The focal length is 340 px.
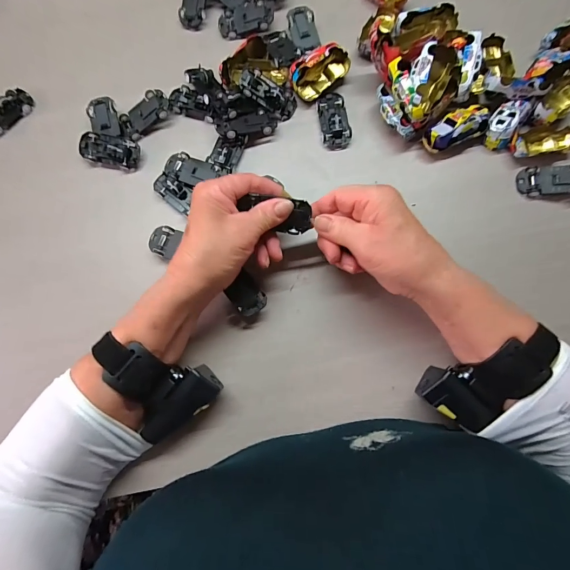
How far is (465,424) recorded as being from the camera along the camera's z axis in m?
0.276

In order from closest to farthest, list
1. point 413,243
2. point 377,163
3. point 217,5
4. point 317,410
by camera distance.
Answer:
point 413,243, point 317,410, point 377,163, point 217,5

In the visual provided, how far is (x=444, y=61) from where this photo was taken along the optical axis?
0.341m

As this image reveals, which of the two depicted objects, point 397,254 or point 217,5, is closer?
point 397,254

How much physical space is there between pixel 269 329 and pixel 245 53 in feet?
1.011

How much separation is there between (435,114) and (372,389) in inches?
10.96

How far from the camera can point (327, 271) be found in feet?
1.120

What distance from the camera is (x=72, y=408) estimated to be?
0.800 feet

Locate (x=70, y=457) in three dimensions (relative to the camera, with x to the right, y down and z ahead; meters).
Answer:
(-0.151, 0.121, 0.241)

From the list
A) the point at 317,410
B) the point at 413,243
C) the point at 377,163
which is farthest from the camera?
the point at 377,163

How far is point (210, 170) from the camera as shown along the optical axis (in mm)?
352

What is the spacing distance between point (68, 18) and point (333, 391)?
19.82 inches

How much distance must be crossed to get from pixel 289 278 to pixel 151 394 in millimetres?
159

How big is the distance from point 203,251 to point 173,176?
0.132 meters

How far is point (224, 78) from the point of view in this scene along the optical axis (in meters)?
0.370

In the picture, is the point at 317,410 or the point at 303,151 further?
the point at 303,151

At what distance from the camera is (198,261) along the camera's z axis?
0.263 m

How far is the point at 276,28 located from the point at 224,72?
91 mm

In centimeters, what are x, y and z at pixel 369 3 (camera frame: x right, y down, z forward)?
(9.9, -33.2, 40.4)

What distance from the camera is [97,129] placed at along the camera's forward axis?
36.8cm

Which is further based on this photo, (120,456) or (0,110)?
(0,110)

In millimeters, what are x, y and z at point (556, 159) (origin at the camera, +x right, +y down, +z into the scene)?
(278, -128, 350)

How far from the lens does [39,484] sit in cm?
23.1
